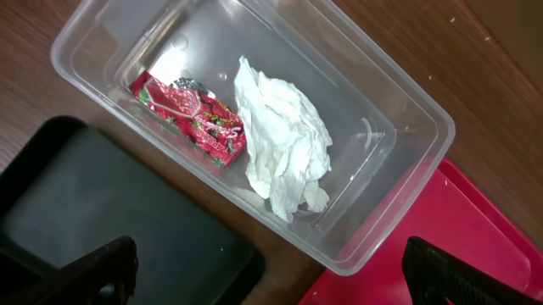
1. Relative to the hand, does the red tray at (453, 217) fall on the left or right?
right
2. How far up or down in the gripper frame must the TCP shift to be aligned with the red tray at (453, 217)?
down 17.9 cm
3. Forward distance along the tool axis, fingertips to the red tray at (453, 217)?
approximately 23.7 cm
